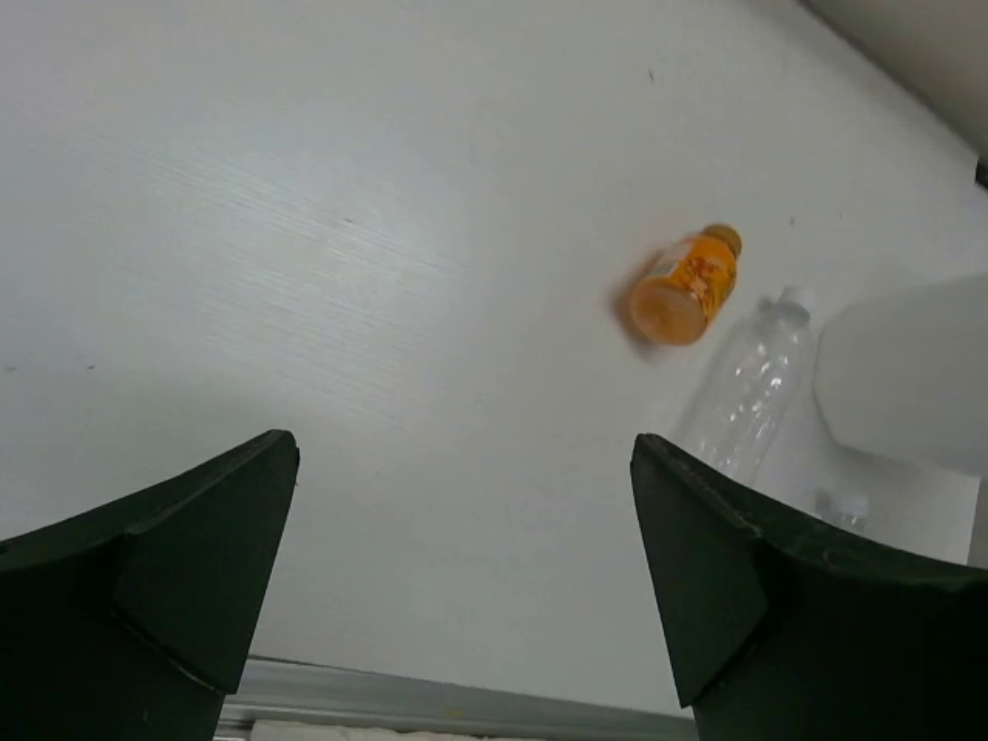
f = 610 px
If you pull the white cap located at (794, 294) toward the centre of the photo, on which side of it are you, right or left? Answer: left
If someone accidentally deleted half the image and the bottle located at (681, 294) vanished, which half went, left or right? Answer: right
